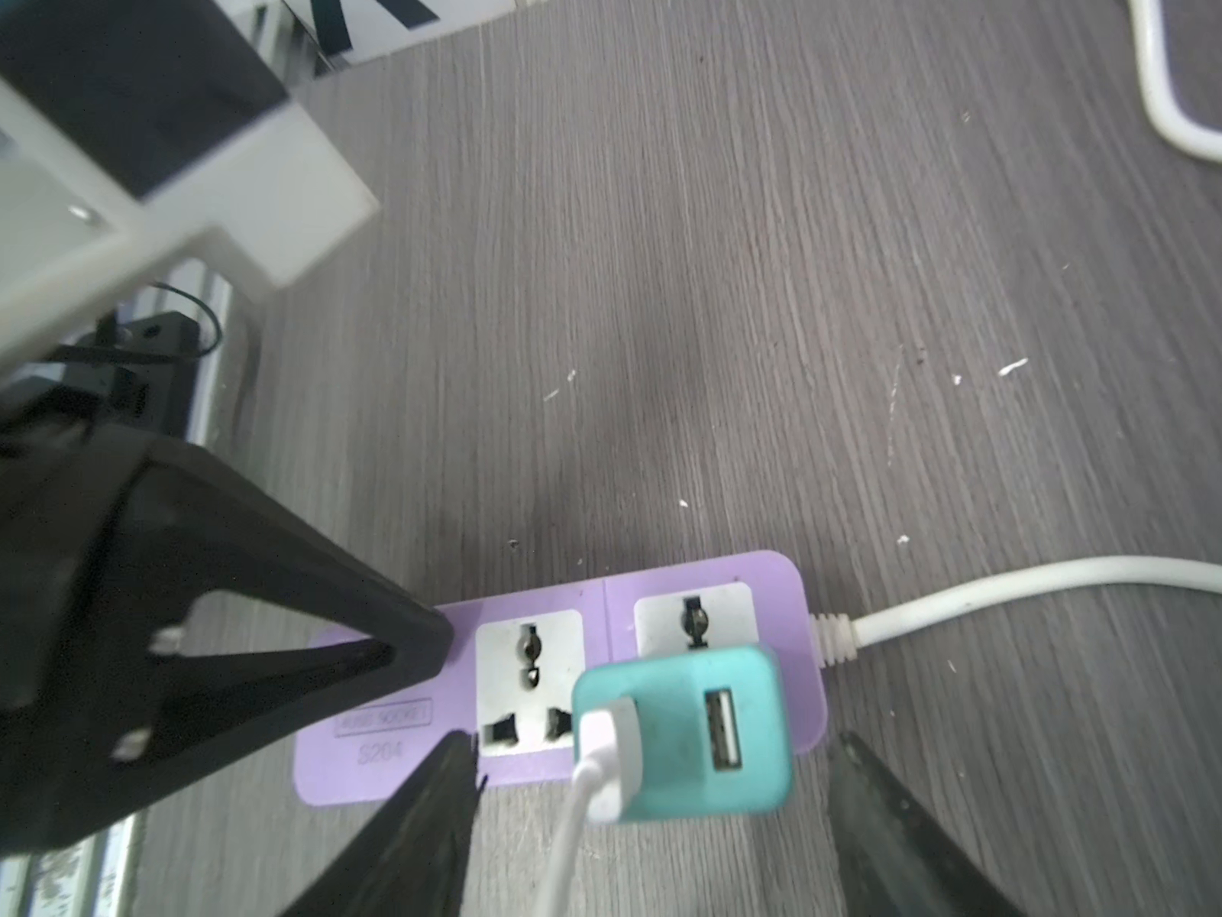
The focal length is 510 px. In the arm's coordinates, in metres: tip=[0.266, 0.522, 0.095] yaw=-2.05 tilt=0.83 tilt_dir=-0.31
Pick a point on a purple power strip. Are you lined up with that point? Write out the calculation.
Purple power strip: pixel (388, 749)
Going straight down, the gripper lands at: (672, 754)
Gap right in the image ≈ -0.089 m
Gap up in the image ≈ -0.007 m
Image right, in the arm's axes = (cos(yaw), sin(yaw)) = (cos(-2.05), sin(-2.05)) = (-0.461, -0.887)
Image up, in the arm's axes = (-sin(yaw), cos(yaw)) = (0.887, -0.461)
Move = gap right × image right + gap up × image up = -0.089 × (-0.461, -0.887) + (-0.007) × (0.887, -0.461) = (0.035, 0.082) m
Goal = tip + move = (0.266, 0.522) + (0.035, 0.082) = (0.301, 0.604) m
Distance to move = √(0.035² + 0.082²) = 0.089 m
Lined up (within 0.02 m)? 0.089 ≥ 0.02, so no
